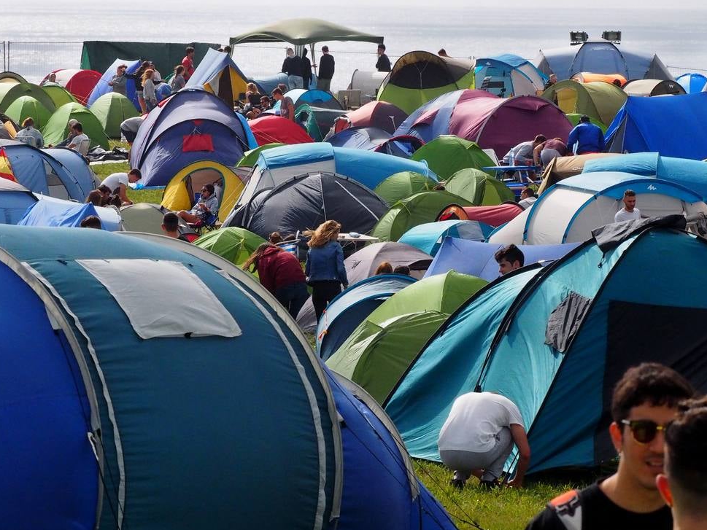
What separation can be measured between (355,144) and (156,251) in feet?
51.1

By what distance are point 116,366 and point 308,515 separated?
3.80 ft

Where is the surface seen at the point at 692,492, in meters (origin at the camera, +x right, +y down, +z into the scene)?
(0.80, 0.54, 2.94)

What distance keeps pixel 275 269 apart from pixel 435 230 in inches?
98.3

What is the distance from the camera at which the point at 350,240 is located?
1469 cm

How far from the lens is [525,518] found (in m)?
7.71

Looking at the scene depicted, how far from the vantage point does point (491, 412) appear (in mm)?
8244

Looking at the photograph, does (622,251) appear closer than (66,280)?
No

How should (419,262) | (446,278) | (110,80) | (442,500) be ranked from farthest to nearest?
(110,80) > (419,262) > (446,278) > (442,500)

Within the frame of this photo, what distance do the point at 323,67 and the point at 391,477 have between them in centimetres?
2605

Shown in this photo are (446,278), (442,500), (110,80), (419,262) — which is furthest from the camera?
(110,80)

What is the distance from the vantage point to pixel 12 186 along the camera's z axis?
588 inches

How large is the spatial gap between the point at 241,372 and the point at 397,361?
4119mm

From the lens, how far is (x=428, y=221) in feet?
49.6

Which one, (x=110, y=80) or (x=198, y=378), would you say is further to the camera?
(x=110, y=80)

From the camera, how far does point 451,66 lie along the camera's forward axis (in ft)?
94.8

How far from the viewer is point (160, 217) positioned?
15.0 metres

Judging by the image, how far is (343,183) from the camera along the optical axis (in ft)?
52.9

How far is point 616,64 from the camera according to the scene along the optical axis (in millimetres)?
34438

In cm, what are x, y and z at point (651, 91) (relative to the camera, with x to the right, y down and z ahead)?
(691, -404, 2875)

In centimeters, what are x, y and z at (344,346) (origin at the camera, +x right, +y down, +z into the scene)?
(-7, 69, 1035)

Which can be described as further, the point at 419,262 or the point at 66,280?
the point at 419,262

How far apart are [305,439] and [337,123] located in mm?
17634
